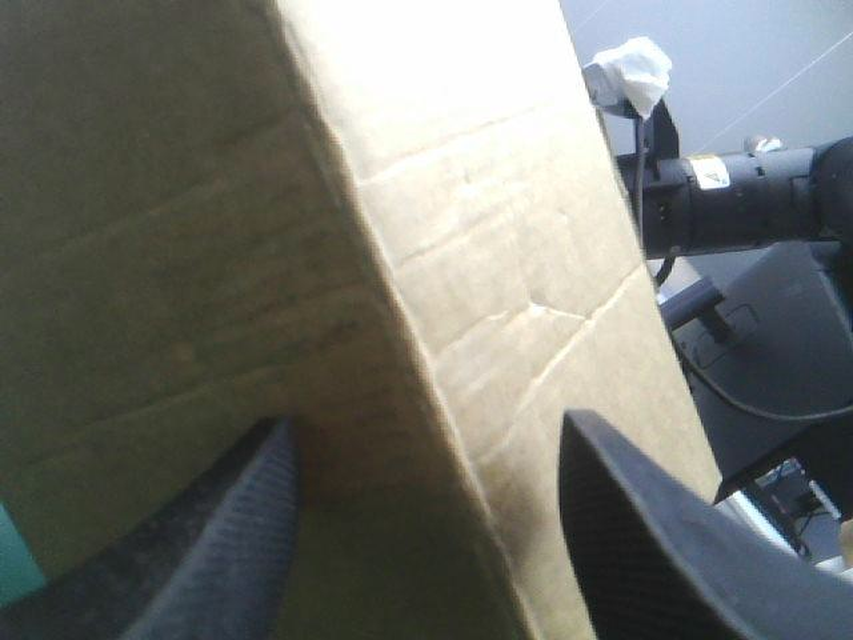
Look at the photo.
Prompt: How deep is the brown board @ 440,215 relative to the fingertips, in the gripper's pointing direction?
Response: Around 1.8 cm.

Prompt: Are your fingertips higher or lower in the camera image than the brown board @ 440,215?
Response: Lower.

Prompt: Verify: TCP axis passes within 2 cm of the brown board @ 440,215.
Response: No.

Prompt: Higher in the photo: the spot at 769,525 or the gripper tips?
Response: The gripper tips.

